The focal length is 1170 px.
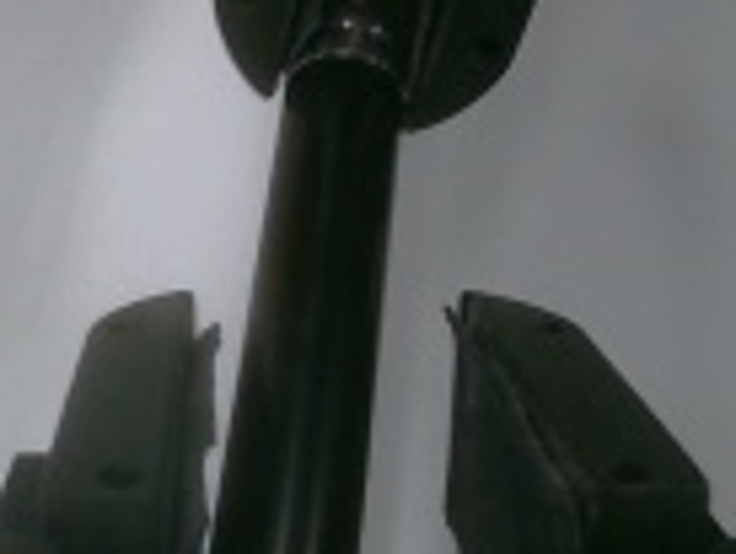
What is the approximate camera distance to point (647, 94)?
0.208 m

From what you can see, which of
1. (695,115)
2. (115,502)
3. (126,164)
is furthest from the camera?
(695,115)

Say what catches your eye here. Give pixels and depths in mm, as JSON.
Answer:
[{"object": "black pen", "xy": [298, 502], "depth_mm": 77}]

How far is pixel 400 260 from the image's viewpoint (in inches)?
7.26

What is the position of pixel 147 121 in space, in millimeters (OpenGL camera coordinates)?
(-35, 25, -183)

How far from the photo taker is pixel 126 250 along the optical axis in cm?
17.5

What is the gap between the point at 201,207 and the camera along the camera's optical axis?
0.180m

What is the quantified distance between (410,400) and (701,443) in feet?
0.149

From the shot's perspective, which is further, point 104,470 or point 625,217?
point 625,217

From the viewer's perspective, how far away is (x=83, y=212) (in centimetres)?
17.5

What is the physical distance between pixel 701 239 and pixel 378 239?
119 millimetres

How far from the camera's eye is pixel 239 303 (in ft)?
0.576

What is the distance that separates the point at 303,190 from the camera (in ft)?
0.301

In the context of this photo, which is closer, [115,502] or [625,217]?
[115,502]

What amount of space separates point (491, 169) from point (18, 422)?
8.6 centimetres

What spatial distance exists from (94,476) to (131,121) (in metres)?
0.116

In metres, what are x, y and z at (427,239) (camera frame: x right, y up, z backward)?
(0.009, 0.006, -0.187)

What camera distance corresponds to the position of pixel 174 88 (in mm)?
187
